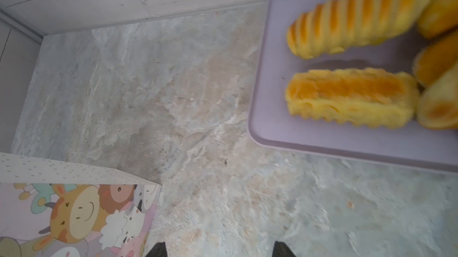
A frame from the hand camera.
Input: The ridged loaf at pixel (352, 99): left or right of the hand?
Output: right
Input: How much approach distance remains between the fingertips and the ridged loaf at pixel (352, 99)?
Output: 0.153 m
